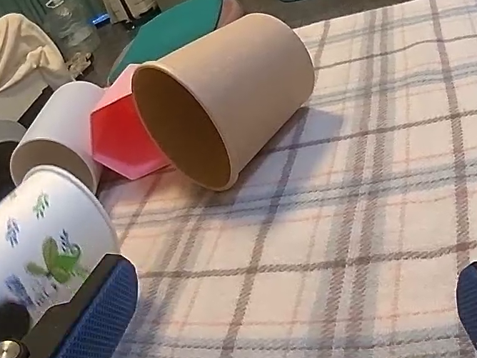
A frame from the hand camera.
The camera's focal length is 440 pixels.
If the camera were pointing due south, would the brown cup located at (x=210, y=103) be east or west of the white cup located at (x=43, y=239)? west
Suppose a toss meant for the white cup located at (x=43, y=239) hit the brown cup located at (x=210, y=103) instead. Did it go wide to the right or left of the target, as seen by the camera? right
